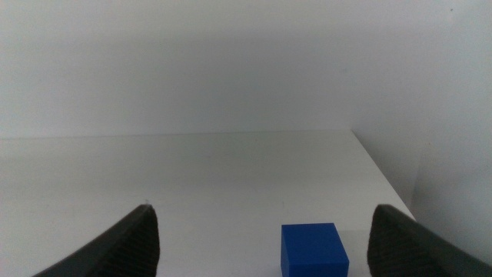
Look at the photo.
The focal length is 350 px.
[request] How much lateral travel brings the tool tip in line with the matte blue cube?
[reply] right 2.1 inches
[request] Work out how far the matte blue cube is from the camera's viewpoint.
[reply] 11.8 inches
